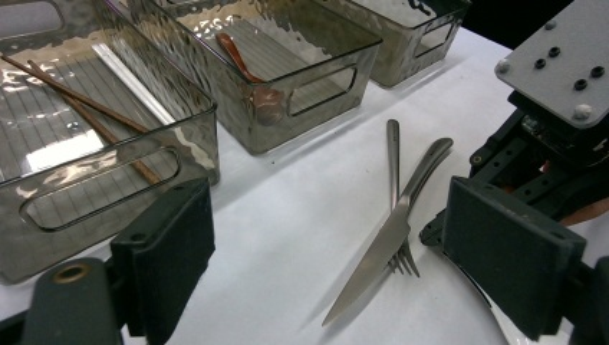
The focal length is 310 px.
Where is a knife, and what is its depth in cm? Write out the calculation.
Pixel: (392, 236)
Opposite edges: (381, 228), (403, 242)
Span in the image = √((403 - 381)² + (242 - 228)²) = 26 px
Actual span ≈ 1.9 cm
Depth = focal length × actual span / span in the image = 310 × 1.9 / 26 = 22.7 cm
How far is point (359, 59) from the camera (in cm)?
28.9
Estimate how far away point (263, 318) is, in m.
0.19
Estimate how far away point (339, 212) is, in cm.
25.4
